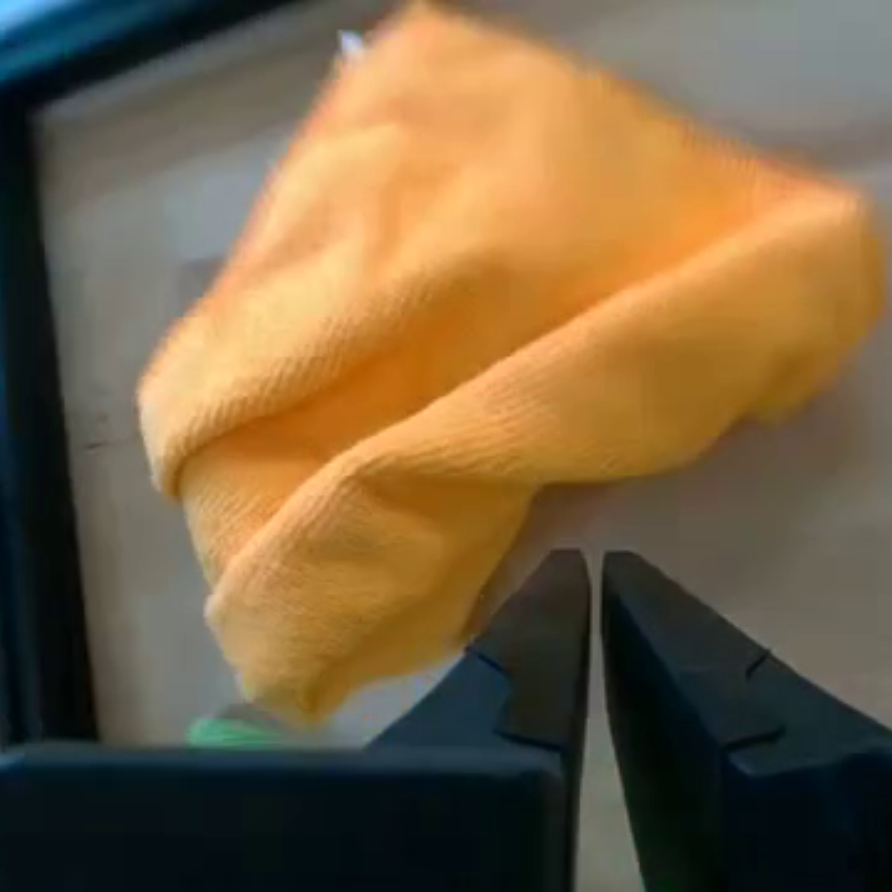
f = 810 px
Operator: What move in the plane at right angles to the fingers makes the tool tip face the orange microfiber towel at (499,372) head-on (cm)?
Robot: left: 1.6 cm, up: 1.3 cm
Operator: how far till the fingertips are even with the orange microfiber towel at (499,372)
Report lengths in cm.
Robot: 6.9 cm
